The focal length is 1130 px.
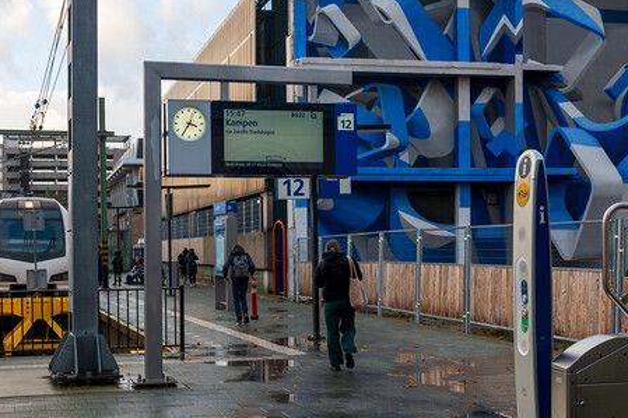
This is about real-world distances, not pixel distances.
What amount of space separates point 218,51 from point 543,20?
47.2 feet

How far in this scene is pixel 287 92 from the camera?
1351 inches

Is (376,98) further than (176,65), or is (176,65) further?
(376,98)

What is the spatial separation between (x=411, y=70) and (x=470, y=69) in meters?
1.82

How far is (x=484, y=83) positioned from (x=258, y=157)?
1943 cm

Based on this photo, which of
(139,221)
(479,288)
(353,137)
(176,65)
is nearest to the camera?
(176,65)

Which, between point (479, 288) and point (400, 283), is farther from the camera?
point (400, 283)

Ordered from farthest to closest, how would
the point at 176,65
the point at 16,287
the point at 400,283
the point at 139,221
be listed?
the point at 139,221
the point at 16,287
the point at 400,283
the point at 176,65

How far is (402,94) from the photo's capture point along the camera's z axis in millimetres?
33311

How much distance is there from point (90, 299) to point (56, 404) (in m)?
1.87

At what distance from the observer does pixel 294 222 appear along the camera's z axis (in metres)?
33.0

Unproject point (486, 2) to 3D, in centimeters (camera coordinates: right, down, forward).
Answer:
(523, -629, 3415)

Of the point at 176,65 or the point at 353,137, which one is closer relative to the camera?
the point at 176,65

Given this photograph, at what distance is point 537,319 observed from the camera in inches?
297

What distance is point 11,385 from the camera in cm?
1319

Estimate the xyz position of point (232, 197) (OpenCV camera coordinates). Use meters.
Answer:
(-2.99, -0.41, 41.73)

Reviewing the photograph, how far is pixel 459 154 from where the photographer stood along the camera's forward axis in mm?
33425

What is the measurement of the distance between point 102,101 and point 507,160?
579 inches

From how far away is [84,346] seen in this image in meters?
13.4

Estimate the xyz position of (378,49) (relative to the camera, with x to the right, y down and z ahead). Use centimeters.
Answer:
(189, -468, 3306)

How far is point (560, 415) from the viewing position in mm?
7195

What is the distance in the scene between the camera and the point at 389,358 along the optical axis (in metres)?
16.1

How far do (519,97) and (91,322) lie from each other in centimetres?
2231
